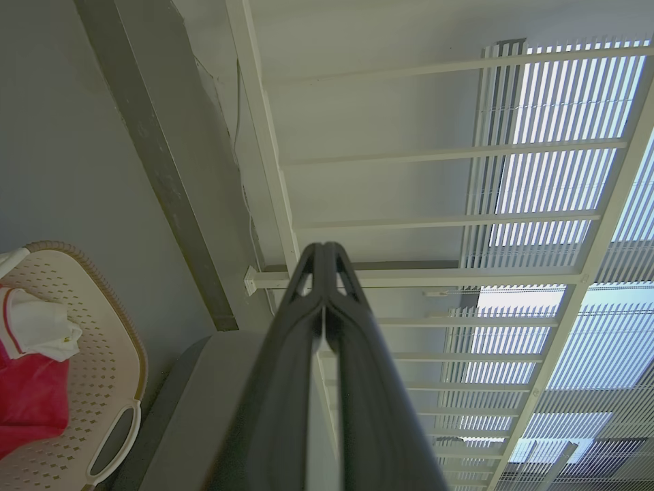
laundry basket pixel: (x=101, y=355)
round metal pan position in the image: Not in the image.
